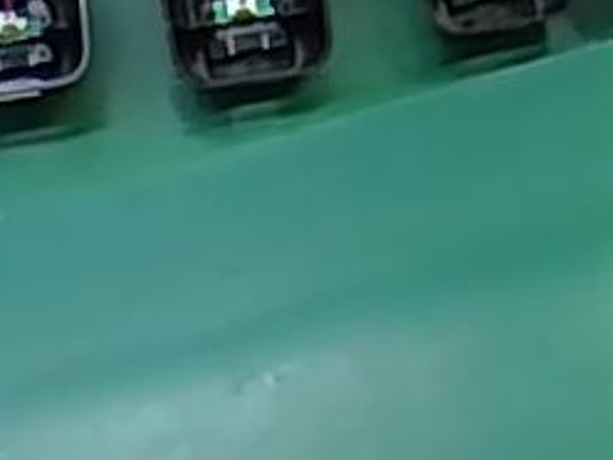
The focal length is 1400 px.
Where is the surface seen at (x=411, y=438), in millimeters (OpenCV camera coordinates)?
(25, 49, 329)

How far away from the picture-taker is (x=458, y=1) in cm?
39.0

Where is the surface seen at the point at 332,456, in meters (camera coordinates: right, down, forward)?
(0.006, 0.053, 0.325)

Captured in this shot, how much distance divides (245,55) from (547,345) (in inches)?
4.42

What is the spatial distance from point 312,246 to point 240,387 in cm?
4.3

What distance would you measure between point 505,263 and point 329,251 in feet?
0.149

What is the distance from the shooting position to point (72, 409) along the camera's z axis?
329mm

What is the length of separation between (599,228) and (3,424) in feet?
0.519

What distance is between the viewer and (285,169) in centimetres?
36.4

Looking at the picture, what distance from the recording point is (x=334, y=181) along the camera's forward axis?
0.360 m

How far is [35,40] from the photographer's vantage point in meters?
0.371

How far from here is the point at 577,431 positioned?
1.105 feet

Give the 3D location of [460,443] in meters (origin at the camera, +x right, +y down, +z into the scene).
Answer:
(0.036, 0.050, 0.331)

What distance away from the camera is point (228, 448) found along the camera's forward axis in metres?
0.324

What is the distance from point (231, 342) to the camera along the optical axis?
33.8 centimetres

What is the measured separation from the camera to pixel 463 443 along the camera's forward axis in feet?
1.086

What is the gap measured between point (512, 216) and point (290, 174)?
58 mm
